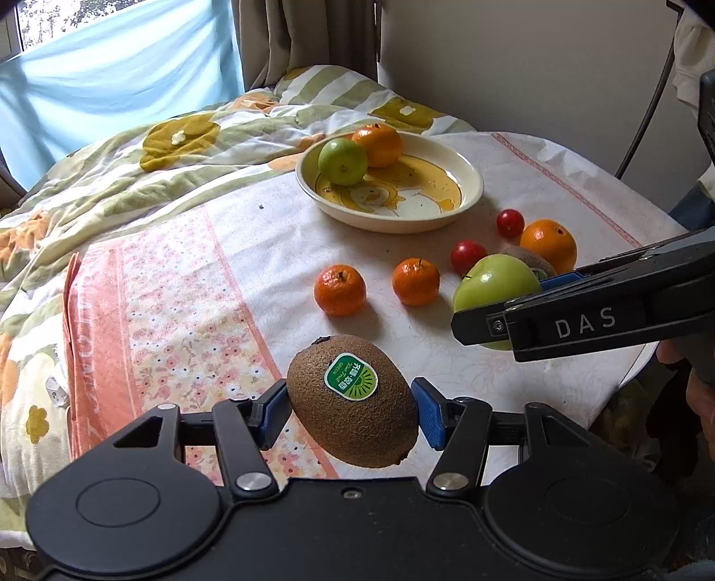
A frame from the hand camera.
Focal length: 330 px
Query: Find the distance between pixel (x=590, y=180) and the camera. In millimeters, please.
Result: 372 mm
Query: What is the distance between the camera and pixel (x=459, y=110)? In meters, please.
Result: 1.048 m
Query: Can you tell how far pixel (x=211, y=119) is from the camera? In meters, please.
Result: 0.788 m
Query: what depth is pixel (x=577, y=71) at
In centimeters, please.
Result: 58.0 cm
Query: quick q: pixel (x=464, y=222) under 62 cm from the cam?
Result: Yep
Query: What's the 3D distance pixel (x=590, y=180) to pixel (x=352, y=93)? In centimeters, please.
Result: 89.0 cm
